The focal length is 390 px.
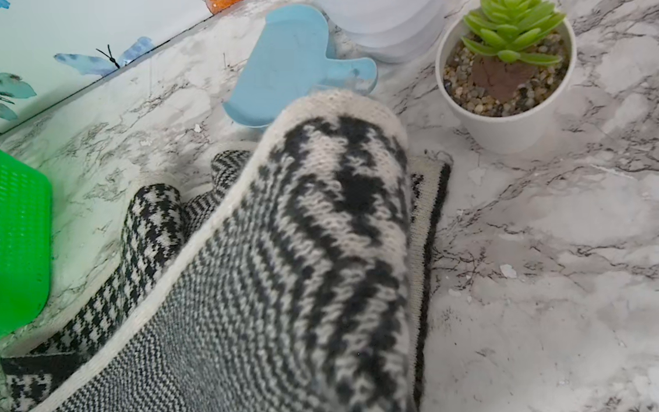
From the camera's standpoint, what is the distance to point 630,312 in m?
0.255

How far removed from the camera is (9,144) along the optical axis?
26.89 inches

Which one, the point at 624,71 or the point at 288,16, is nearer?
the point at 624,71

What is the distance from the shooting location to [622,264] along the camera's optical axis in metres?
0.264

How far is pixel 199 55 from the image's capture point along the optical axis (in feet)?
1.753

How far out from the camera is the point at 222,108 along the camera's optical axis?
0.470 metres

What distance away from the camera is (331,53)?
411 mm

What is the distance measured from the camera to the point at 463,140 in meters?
0.340

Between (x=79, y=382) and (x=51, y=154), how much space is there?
1.206 feet

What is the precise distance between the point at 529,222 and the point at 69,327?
1.691 feet

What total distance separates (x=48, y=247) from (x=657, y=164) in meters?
0.672

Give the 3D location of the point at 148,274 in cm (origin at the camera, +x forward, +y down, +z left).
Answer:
(38.2, 5.8, 16.4)

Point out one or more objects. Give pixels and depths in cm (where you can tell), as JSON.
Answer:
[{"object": "scarf", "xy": [203, 388]}, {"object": "blue scoop", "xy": [286, 68], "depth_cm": 45.1}, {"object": "small succulent pot", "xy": [505, 119], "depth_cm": 24.2}, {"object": "white flower pot", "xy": [390, 9], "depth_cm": 30.4}]

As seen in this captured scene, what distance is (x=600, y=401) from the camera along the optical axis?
252mm

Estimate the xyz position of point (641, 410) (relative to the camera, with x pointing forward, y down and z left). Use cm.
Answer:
(24.1, 12.6, -20.7)

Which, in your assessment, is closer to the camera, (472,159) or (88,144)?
(472,159)

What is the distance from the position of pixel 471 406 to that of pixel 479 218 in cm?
13.5

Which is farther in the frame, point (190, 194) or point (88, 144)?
point (88, 144)
